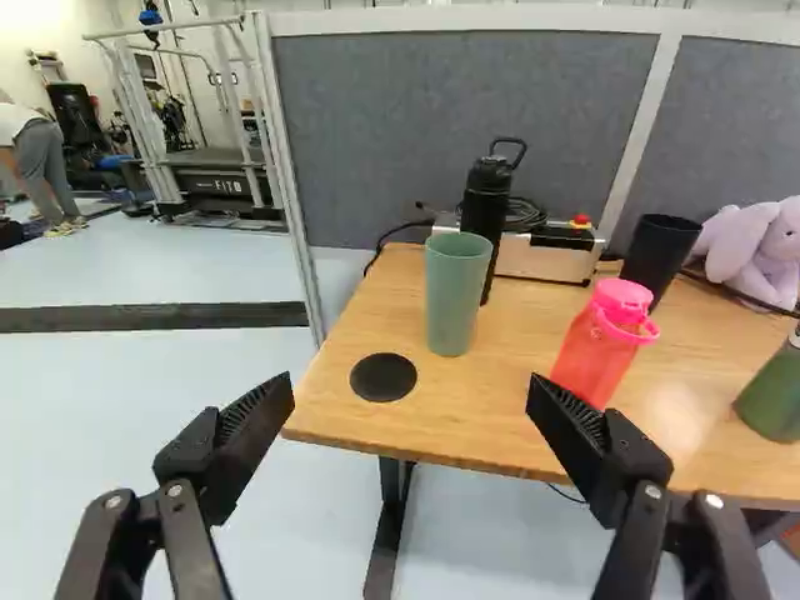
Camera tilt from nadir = 58 degrees
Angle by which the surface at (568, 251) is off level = 86 degrees
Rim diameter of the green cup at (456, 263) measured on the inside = 8.5 cm
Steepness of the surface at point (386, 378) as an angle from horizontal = 0 degrees
